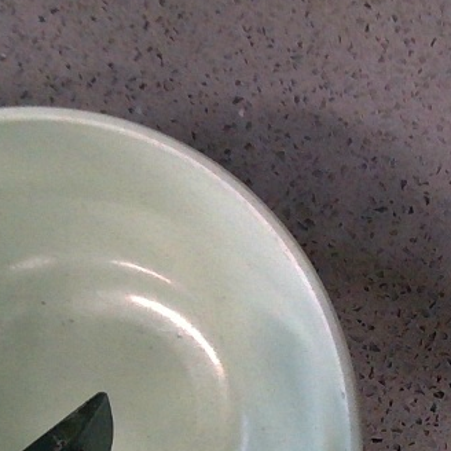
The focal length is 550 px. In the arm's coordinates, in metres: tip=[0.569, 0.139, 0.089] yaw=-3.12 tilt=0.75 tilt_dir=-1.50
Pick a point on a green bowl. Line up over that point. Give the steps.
Green bowl: at (39, 257)
Going straight down, the gripper lands at: (322, 408)
Error right in the image ≈ -0.074 m
Error up in the image ≈ 0.038 m
Image right, in the arm's axes = (cos(yaw), sin(yaw)) = (cos(-3.12), sin(-3.12)) = (-1.000, -0.022)
Image up, in the arm's axes = (-sin(yaw), cos(yaw)) = (0.022, -1.000)
Move = error right * image right + error up * image up = -0.074 * (-1.000, -0.022) + 0.038 * (0.022, -1.000) = (0.075, -0.036) m
Goal = tip + move = (0.569, 0.139) + (0.075, -0.036) = (0.644, 0.103) m
Length of the move = sqrt(0.075^2 + (-0.036)^2) = 0.083 m
Lined up to begin with (within 0.02 m)? 0.083 >= 0.02, so no
